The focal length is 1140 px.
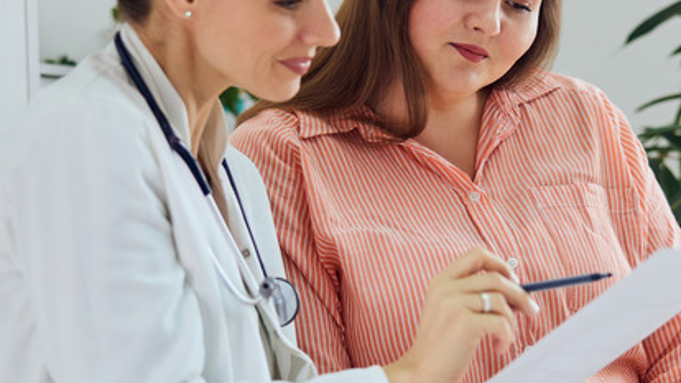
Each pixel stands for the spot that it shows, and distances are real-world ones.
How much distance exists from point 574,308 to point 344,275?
0.34 m

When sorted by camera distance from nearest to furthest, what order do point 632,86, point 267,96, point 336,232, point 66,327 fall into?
1. point 66,327
2. point 267,96
3. point 336,232
4. point 632,86

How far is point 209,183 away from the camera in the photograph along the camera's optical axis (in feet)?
4.26

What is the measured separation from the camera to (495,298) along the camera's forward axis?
1.06 meters

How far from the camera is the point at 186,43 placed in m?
1.13

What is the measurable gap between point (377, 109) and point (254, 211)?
1.27 feet

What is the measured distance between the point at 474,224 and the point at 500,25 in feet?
0.95

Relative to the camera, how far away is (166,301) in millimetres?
987

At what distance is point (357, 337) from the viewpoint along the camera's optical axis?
154cm

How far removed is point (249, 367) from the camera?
1129mm

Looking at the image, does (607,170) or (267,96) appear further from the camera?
(607,170)

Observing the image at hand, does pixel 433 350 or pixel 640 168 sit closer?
pixel 433 350

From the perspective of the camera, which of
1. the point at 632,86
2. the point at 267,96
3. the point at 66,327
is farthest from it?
the point at 632,86

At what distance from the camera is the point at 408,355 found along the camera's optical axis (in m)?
1.09

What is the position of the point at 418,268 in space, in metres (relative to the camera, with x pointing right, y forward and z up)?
(0.11, 1.54, -0.10)

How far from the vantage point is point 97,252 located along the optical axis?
0.96 meters

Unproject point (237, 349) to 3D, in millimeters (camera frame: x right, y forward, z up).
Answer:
(-100, 1124, -154)

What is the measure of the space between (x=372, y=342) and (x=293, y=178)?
252 millimetres

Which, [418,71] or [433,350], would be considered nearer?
[433,350]

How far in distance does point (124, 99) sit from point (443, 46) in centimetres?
71

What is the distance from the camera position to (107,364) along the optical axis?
0.95 meters

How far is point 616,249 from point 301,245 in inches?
18.6

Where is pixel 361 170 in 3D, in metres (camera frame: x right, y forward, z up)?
(0.03, 1.64, 0.03)
